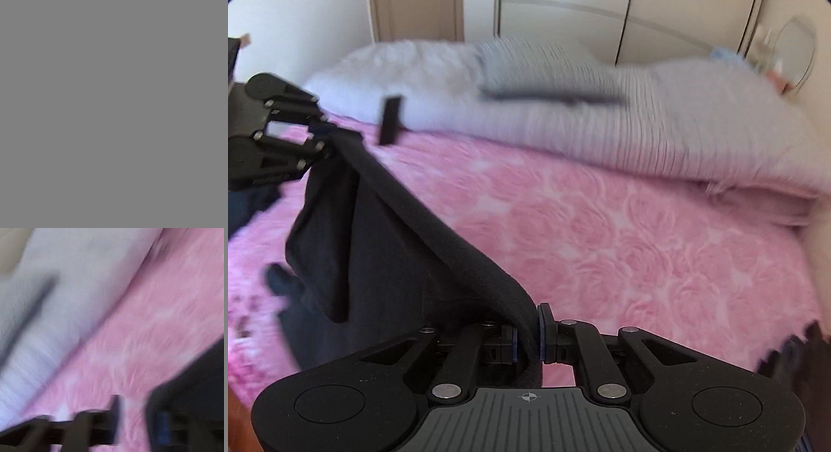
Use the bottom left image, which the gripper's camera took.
Is the surface at x=112, y=331 more than 40 centimeters from where the picture was taken? Reply YES or NO.
=> YES
Any idea how far the pink bed near x=174, y=293 is from the surface at x=112, y=331? Tell me briefly.
=> Somewhere around 19 centimeters.
depth of the pink bed near x=174, y=293
Tell me briefly.
=> Approximately 61 centimeters.
The surface at x=82, y=329 is how far from the camera? Tell me briefly.
=> About 59 centimeters from the camera.
